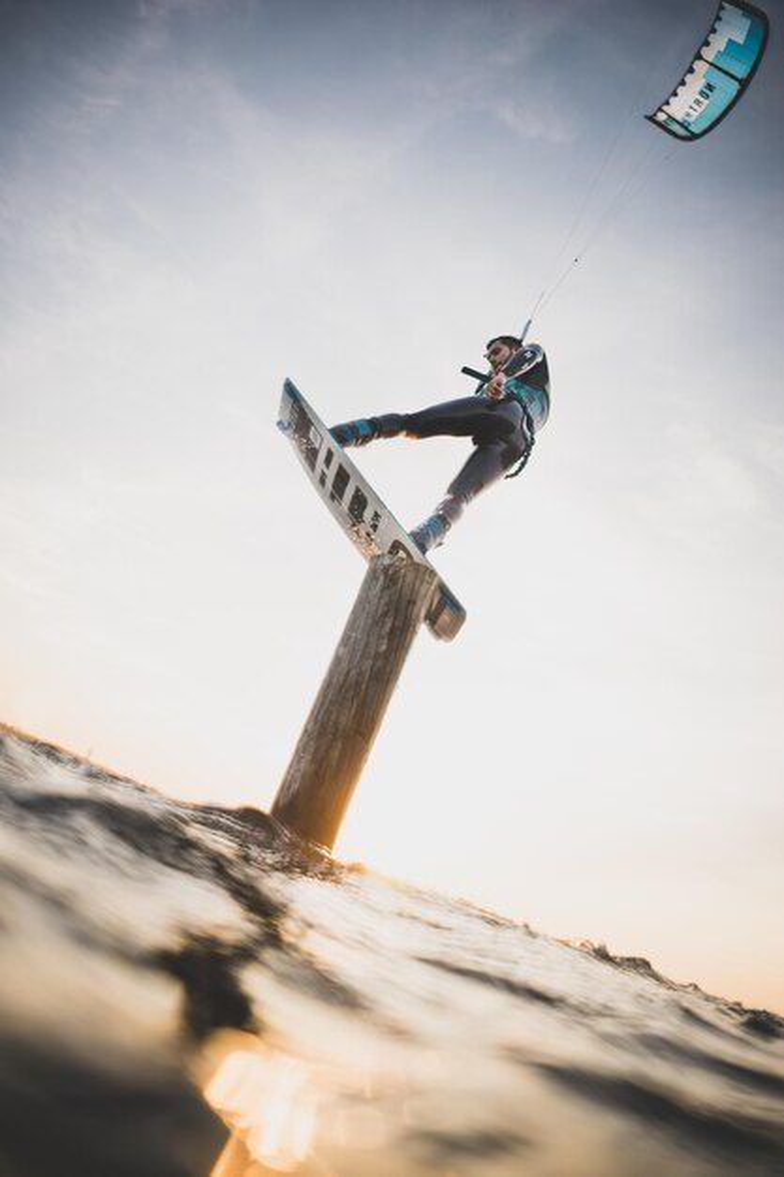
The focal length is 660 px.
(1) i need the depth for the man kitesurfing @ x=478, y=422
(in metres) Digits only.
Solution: 3.742
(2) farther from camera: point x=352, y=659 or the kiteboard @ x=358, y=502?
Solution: kiteboard @ x=358, y=502
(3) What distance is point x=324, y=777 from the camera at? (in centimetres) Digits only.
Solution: 218.2
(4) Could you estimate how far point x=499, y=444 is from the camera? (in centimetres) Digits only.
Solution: 380.5
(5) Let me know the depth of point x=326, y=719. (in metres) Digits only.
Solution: 2.252
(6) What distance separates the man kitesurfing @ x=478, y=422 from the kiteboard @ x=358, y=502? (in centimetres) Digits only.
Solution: 106.3
